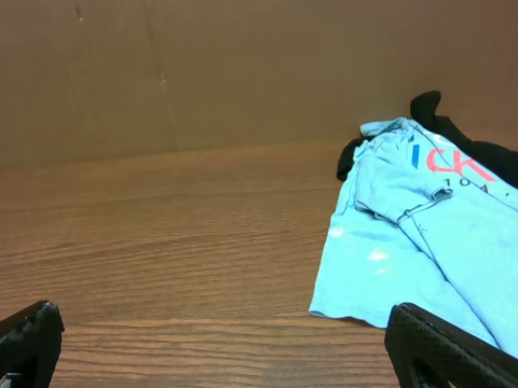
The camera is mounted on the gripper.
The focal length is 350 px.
**What left-right shift would put the TCP in line with the blue fabric at (446, 243)?**
Right by 21.0 centimeters.

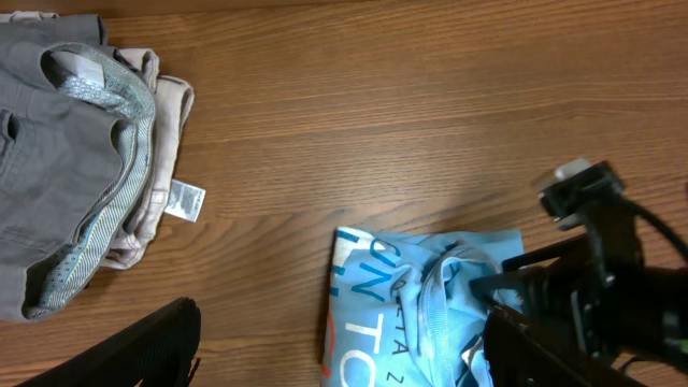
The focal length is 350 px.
**What left-right shift would put the TCP in line with the blue fabric at (406, 316)?**
Right by 5.4 centimeters.

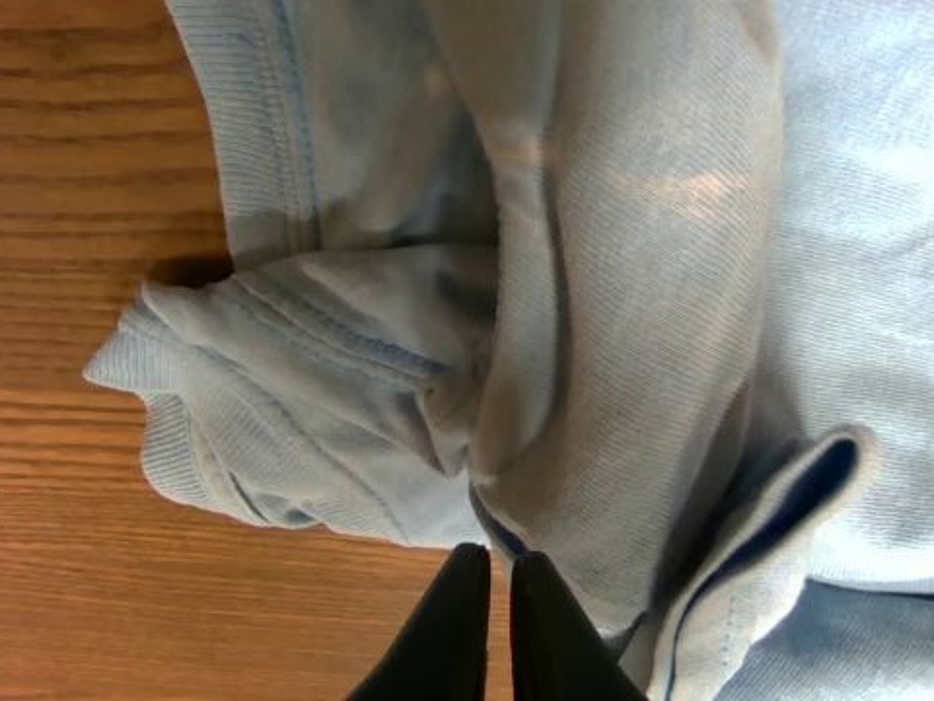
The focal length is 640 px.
**What left-right shift would put the TCP in line with the fabric at (543, 328)?**
Right by 0.7 centimeters.

